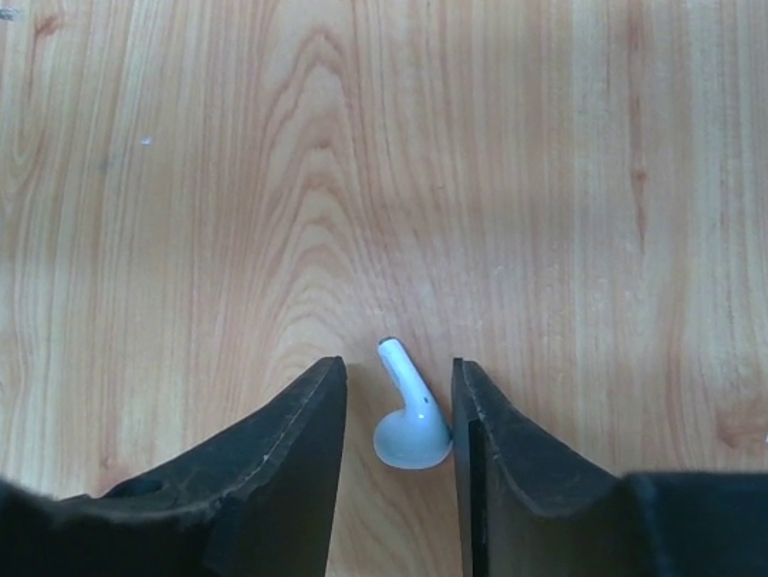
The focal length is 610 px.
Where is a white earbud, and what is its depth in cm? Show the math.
Pixel: (412, 421)
Opposite edges: (413, 360), (413, 469)
Span in pixels = 469 - 360 = 109 px
Real span: about 2.7 cm
Depth = focal length * real span / span in pixels = 610 * 2.7 / 109 = 15.1 cm
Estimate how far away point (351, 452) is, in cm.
15.4
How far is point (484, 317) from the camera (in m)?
0.15
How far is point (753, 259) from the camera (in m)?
0.15
